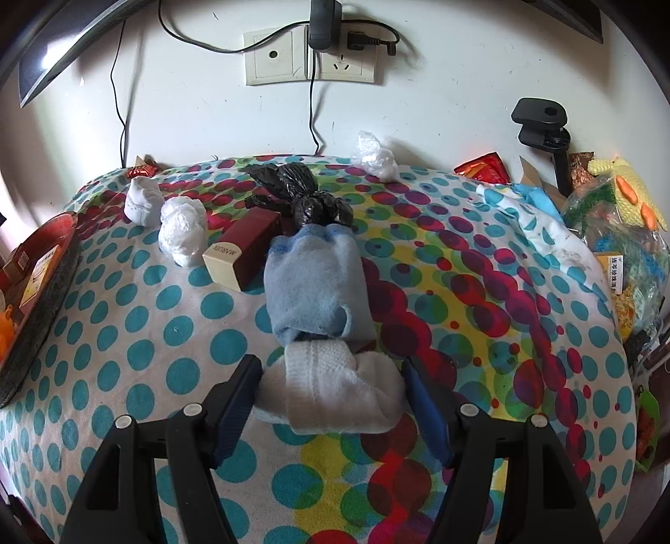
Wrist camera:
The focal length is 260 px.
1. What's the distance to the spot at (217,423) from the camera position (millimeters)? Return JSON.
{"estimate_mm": 67}
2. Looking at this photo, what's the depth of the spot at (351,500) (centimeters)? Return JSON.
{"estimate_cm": 9.3}
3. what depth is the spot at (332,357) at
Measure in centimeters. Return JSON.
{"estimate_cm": 9.7}
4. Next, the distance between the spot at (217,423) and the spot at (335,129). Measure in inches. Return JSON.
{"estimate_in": 14.2}
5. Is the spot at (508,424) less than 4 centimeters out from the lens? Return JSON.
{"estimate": false}
